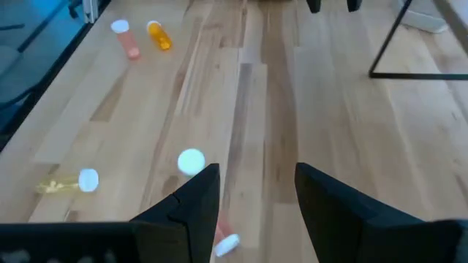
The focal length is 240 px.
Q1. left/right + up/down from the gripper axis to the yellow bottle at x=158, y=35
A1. Left by 157mm, up by 69mm.

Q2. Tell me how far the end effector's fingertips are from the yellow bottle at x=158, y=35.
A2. 405mm.

